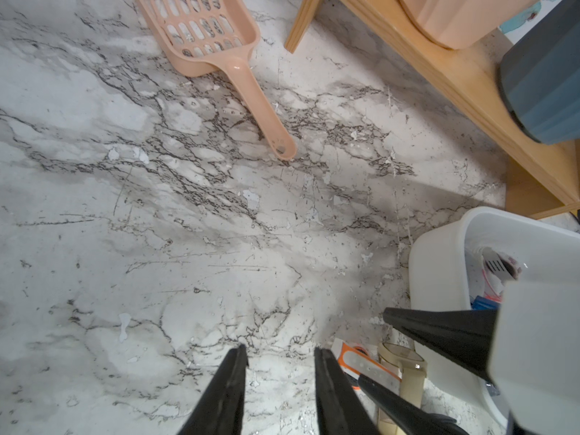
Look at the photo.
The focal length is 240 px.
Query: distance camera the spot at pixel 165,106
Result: 0.198 m.
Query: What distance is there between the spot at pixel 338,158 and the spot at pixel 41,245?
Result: Somewhere around 0.245 m.
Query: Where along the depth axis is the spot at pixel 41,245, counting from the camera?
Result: It's 0.145 m away.
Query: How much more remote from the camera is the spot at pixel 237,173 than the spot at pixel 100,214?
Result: 0.048 m.
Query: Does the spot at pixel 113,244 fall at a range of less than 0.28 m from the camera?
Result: Yes.
